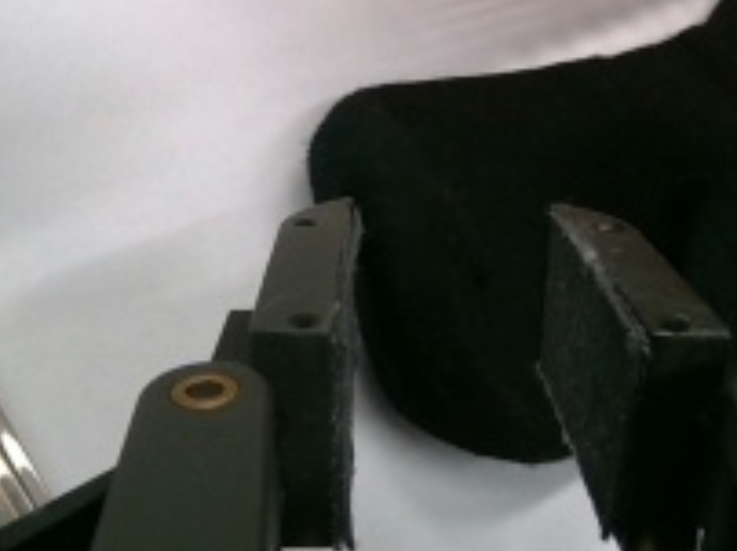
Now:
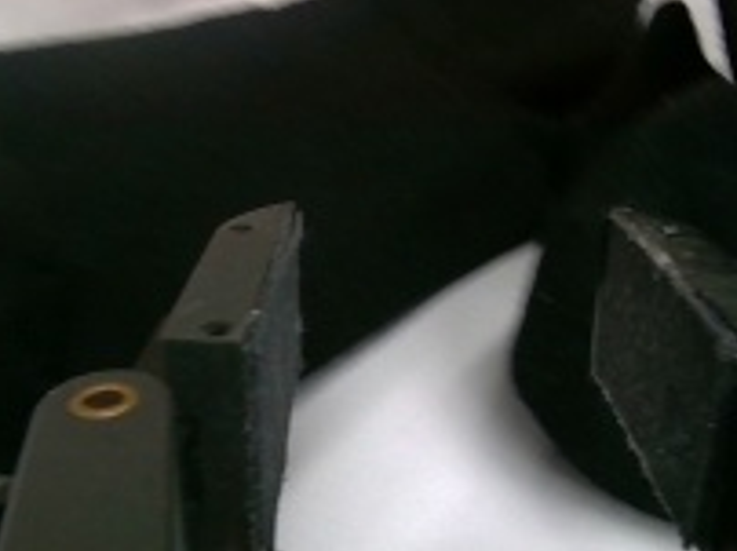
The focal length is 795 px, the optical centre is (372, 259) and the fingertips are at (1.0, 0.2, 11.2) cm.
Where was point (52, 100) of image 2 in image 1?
[462, 134]
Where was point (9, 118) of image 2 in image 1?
[435, 148]
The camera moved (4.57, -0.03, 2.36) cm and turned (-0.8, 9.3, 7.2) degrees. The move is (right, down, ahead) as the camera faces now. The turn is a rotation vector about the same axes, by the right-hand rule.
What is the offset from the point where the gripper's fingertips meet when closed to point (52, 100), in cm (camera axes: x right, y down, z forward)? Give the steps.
Same point in image 1: (462, 134)
Lens distortion: small
Without the rotation = (462, 134) rotated by (0.8, -9.3, -7.2) degrees = (316, 121)
Parallax in x = 316 - 52 = 264 px
Pixels from centre = 316 - 372 = -56 px
Depth = (focal length * move right - pixels from centre * move ahead) / parallax = (795 * 4.57 - (-56) * 2.36) / 264 = (3633.15 - (-132.16)) / 264 = 3765.31 / 264 = 14.3 cm
Right of the camera = (x - centre x) * depth / focal length = (52 - 372) * 14.3 / 795 = -5.8 cm
Down from the camera = (y - centre y) * depth / focal length = (100 - 259) * 14.3 / 795 = -2.9 cm
From the fingertips = (right, down, depth) - fingertips = (-5.8, -2.9, 14.3) - (1.0, 0.2, 11.2) = (-6.8, -3.1, 3.1) cm
Would the fingertips close on that exact spot? no
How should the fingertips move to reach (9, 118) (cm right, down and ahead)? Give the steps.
Same point in image 1: (435, 148)
Lens distortion: small
Without the rotation = (435, 148) rotated by (0.8, -9.3, -7.2) degrees = (291, 138)
Parallax in x = 291 - 9 = 282 px
Pixels from centre = 291 - 372 = -81 px
Depth = (focal length * move right - pixels from centre * move ahead) / parallax = (795 * 4.57 - (-81) * 2.36) / 282 = (3633.15 - (-191.16)) / 282 = 3824.31 / 282 = 13.6 cm
Right of the camera = (x - centre x) * depth / focal length = (9 - 372) * 13.6 / 795 = -6.2 cm
Down from the camera = (y - centre y) * depth / focal length = (118 - 259) * 13.6 / 795 = -2.4 cm
From the fingertips = (right, down, depth) - fingertips = (-6.2, -2.4, 13.6) - (1.0, 0.2, 11.2) = (-7.2, -2.6, 2.4) cm
Would the fingertips close on that exact spot? no
